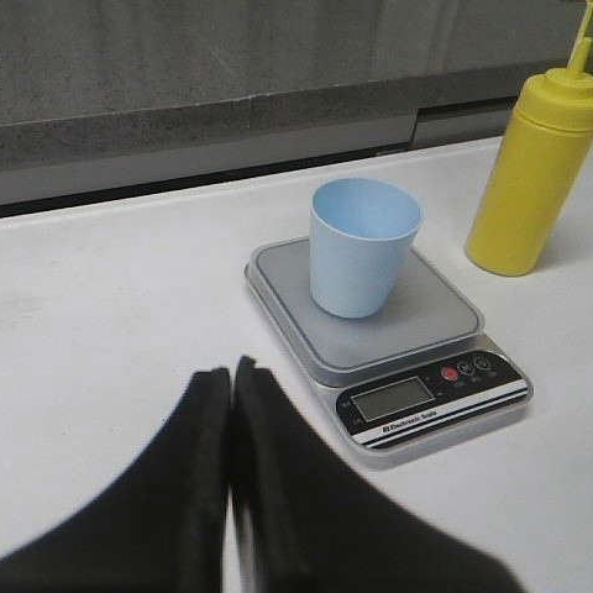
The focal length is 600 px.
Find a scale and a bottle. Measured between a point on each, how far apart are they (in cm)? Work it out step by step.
Scale: pixel (409, 377), depth ~ 42.5 cm
Bottle: pixel (560, 105), depth ~ 44.7 cm
Offset across the image ~ 22.7 cm
Depth offset = 44.7 - 42.5 = 2.2 cm
Distance = sqrt(offset across the image**2 + depth offset**2) = sqrt(22.7**2 + 2.2**2) = 22.8 cm
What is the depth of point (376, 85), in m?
0.643
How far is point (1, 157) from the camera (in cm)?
54.5
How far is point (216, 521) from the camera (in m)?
0.081
